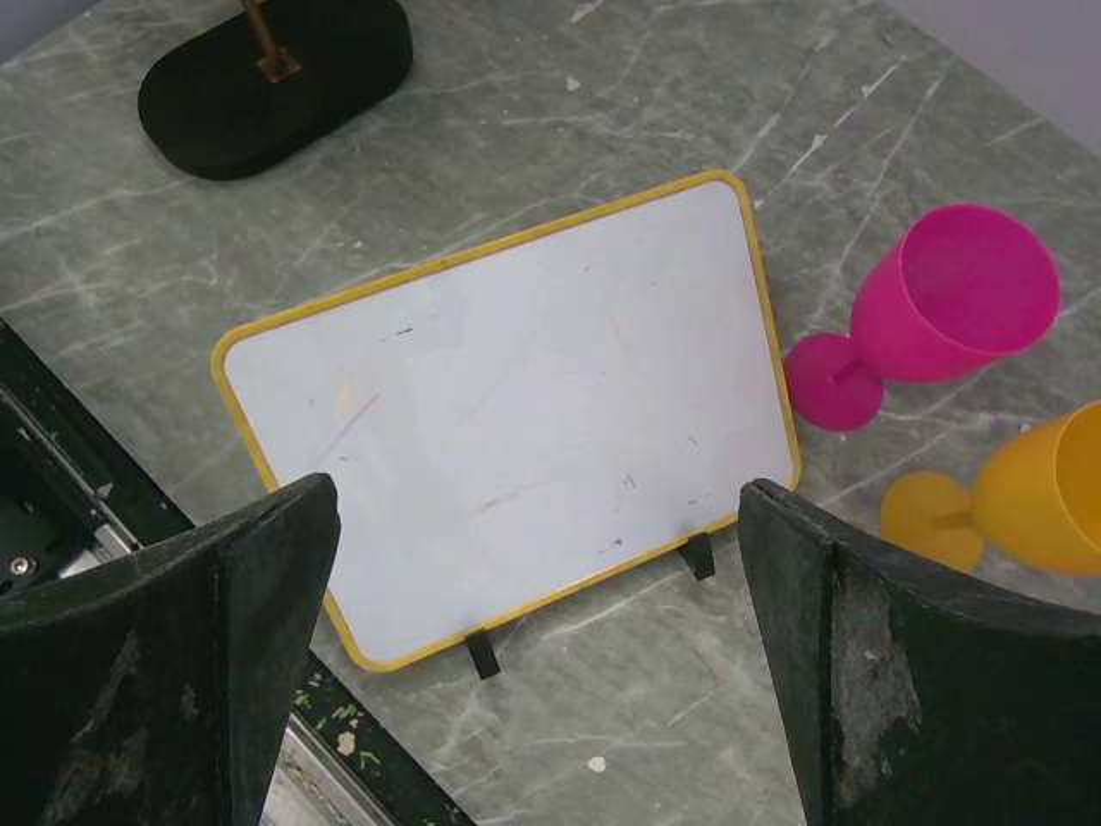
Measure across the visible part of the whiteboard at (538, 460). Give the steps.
Actual size ≈ 20.6 cm
Opposite edges: (469, 252), (581, 585)
Size in the image = sqrt((581 - 469)^2 + (585 - 252)^2) = 351 px
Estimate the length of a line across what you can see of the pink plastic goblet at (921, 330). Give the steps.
Actual size ≈ 7.4 cm
Opposite edges: (886, 255), (945, 380)
Size in the image = sqrt((945 - 886)^2 + (380 - 255)^2) = 138 px
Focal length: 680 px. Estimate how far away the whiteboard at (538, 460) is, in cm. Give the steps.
Distance = focal length * actual size / size in the image = 680 * 20.6 / 351 = 39.9 cm
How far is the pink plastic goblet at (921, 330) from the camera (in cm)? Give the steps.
Distance = focal length * actual size / size in the image = 680 * 7.4 / 138 = 36.5 cm
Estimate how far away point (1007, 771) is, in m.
0.066
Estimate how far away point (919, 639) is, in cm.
7.8
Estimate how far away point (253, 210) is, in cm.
49.9
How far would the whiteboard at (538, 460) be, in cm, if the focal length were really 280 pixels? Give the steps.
Distance = focal length * actual size / size in the image = 280 * 20.6 / 351 = 16.4 cm
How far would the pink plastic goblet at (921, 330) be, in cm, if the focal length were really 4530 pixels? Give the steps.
Distance = focal length * actual size / size in the image = 4530 * 7.4 / 138 = 242.9 cm
